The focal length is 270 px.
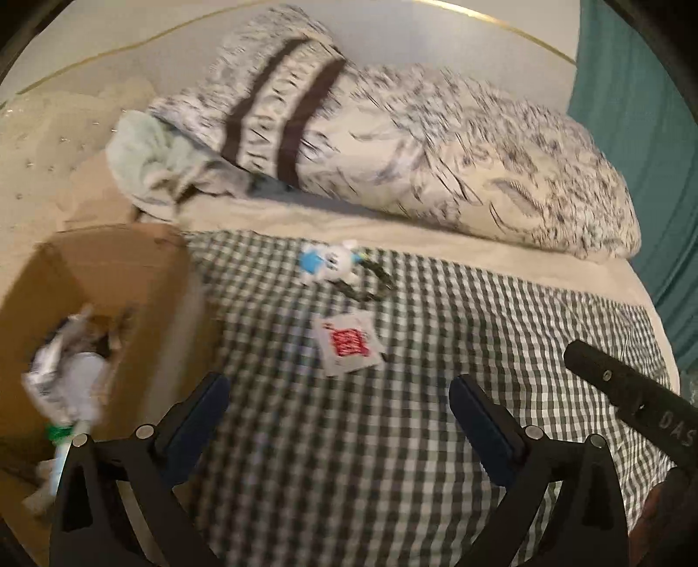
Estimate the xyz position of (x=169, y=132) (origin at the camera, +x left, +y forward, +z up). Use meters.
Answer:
(0.345, 0.389, 0.340)

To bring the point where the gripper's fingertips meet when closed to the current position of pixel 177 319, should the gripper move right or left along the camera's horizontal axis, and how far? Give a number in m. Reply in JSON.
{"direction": "left", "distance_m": 0.114}

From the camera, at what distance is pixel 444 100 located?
347 mm

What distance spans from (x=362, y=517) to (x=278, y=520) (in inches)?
2.70

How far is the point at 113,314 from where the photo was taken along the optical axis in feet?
0.754

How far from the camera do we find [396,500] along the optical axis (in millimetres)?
174

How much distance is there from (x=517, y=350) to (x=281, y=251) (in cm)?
33.8

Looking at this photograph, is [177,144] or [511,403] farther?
[177,144]

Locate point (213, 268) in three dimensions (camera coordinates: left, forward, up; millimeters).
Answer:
(170, 334, 41)

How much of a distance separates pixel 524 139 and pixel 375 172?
42.5cm

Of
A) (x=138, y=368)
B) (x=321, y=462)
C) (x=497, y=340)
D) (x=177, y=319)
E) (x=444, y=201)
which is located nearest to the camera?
(x=138, y=368)

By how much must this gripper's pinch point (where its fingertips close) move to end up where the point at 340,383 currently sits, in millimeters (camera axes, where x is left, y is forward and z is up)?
(-2, 119, -46)

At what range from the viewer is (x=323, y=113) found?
0.305 m

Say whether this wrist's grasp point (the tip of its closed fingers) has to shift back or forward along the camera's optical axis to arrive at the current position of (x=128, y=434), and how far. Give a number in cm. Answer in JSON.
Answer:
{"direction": "back", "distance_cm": 3.4}

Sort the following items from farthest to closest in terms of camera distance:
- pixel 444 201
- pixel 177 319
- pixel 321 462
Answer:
1. pixel 444 201
2. pixel 321 462
3. pixel 177 319

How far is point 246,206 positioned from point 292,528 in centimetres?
48.7

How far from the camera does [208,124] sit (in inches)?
12.56

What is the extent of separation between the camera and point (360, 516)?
16.6 cm

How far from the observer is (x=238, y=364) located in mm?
259

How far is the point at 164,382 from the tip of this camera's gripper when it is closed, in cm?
11.6

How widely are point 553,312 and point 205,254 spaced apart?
0.518 meters

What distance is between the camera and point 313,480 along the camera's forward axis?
0.185 metres

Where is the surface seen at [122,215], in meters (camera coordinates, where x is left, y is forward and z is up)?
(0.407, 0.366, 0.156)

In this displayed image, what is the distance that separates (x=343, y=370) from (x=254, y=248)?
0.217 meters

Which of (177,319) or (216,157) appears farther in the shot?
(216,157)

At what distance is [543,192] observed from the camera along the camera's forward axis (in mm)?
335

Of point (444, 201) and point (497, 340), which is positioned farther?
point (444, 201)
